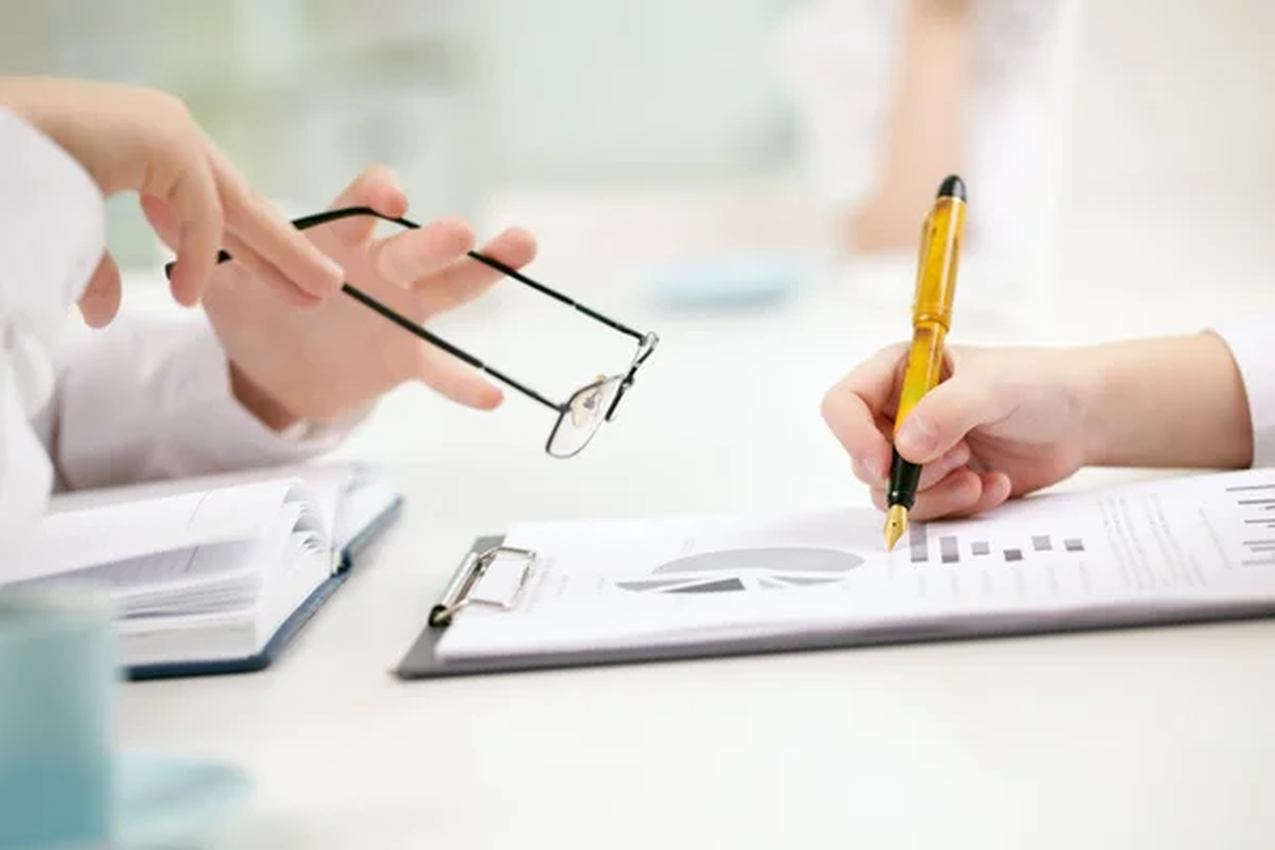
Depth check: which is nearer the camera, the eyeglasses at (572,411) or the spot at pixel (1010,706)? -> The spot at pixel (1010,706)
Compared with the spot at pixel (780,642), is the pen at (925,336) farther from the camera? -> Yes
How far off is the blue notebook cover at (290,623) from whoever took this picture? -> 78.4 cm
